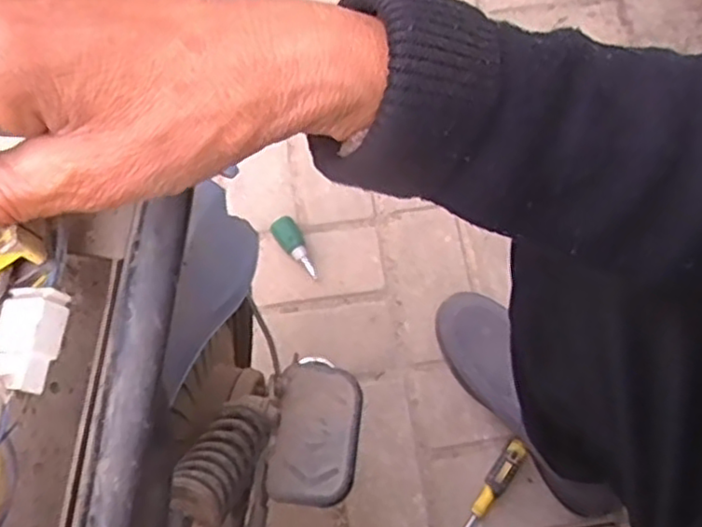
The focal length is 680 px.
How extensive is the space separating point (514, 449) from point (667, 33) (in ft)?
2.209

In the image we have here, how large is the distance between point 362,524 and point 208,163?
25.42 inches

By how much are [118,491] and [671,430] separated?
29.9 centimetres

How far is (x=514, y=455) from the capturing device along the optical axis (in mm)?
758

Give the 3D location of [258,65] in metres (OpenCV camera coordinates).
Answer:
(-0.027, -0.057, 0.196)

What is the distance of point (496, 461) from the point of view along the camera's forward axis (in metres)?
0.762

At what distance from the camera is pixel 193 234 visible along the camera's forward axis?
1.393 feet

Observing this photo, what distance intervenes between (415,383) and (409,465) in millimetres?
94

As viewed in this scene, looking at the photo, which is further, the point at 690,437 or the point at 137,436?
the point at 690,437

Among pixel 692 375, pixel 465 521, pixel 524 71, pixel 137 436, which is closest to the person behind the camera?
pixel 524 71

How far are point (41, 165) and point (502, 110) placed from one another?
143 mm

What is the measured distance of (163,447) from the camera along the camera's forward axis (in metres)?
0.287

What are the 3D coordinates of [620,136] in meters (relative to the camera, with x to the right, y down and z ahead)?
(0.097, -0.046, 0.243)

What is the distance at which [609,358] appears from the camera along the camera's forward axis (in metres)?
0.381

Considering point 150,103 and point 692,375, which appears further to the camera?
point 692,375

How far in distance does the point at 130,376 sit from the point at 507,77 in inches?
6.72

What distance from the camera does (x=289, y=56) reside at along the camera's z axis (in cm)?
19.9

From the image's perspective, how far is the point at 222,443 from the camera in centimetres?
40.3

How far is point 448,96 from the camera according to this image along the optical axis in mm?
211

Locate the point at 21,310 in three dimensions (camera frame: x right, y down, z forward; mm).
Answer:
(-110, 16, 229)

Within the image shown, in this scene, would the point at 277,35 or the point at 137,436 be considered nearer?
the point at 277,35

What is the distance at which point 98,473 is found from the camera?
245mm

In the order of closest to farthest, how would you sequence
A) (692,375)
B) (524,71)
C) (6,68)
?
(6,68)
(524,71)
(692,375)
